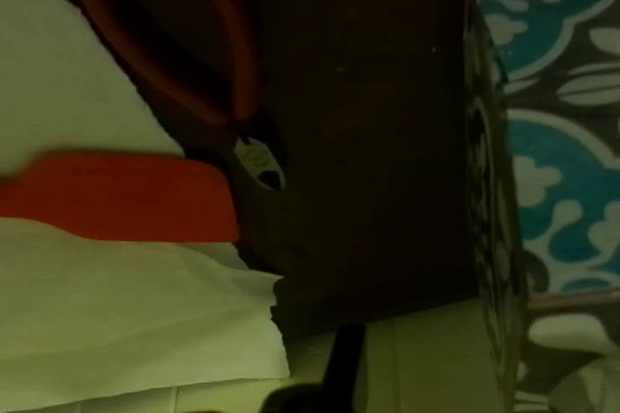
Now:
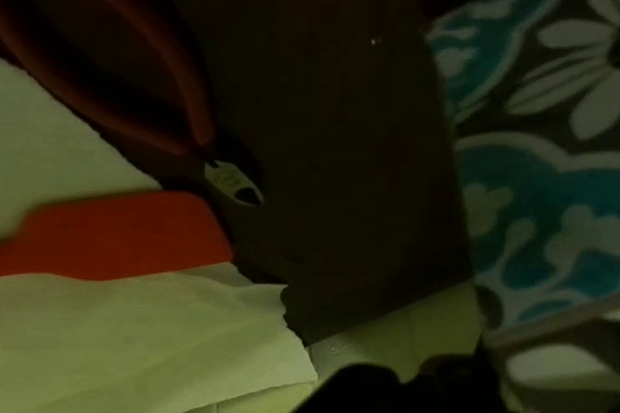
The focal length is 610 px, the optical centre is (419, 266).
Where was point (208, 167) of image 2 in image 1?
[240, 143]
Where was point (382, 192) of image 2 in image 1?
[401, 200]
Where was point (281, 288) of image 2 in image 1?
[276, 279]
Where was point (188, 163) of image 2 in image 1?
[221, 135]
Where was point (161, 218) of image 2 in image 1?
[176, 187]
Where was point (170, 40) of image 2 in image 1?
[238, 8]
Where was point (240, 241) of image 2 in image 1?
[248, 224]
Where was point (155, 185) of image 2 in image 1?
[178, 151]
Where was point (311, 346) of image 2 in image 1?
[290, 343]
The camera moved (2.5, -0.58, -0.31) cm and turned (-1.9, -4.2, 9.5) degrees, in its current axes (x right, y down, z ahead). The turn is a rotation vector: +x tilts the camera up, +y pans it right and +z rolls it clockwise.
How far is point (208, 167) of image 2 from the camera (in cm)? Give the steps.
In image 1: (240, 143)
Lens distortion: small
Without the rotation = (240, 143) rotated by (1.9, 4.2, -9.5) degrees = (267, 152)
Disparity in x = 267 - 208 = 59 px
Pixels from centre = 267 - 419 = -152 px
Depth = (focal length * move right - pixels from centre * move ahead) / disparity = (610 * 2.5 - (-152) * (-0.31)) / 59 = (1525 - 47.12) / 59 = 1477.88 / 59 = 25.0 cm
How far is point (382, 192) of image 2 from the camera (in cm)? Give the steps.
In image 1: (401, 200)
Lens distortion: small
Without the rotation = (401, 200) rotated by (1.9, 4.2, -9.5) degrees = (433, 180)
Disparity in x = 433 - 382 = 51 px
Pixels from centre = 433 - 419 = 14 px
Depth = (focal length * move right - pixels from centre * move ahead) / disparity = (610 * 2.5 - 14 * (-0.31)) / 51 = (1525 - (-4.34)) / 51 = 1529.34 / 51 = 30.0 cm
